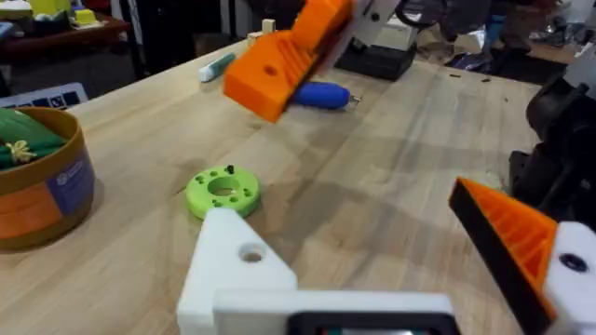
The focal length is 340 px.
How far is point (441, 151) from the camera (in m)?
0.54
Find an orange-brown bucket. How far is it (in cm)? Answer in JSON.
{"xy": [38, 186], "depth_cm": 31.3}
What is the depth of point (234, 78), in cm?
19.6
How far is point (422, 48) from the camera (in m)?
1.03
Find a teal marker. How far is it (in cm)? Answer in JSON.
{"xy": [216, 66], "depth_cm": 73.0}
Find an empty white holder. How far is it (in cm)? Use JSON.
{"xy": [237, 270], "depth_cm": 12.6}
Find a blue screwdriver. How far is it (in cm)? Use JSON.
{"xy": [320, 95], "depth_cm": 61.9}
